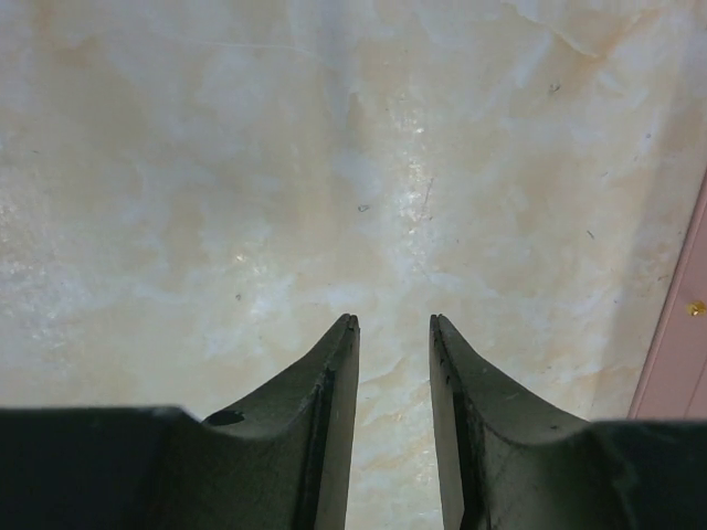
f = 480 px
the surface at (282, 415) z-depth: 0.08 m
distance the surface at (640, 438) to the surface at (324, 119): 0.17 m
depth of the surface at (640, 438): 0.03 m
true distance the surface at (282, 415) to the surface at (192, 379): 0.15 m
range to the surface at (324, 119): 0.18 m
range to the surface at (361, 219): 0.21 m
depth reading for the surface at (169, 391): 0.21 m
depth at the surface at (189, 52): 0.16 m
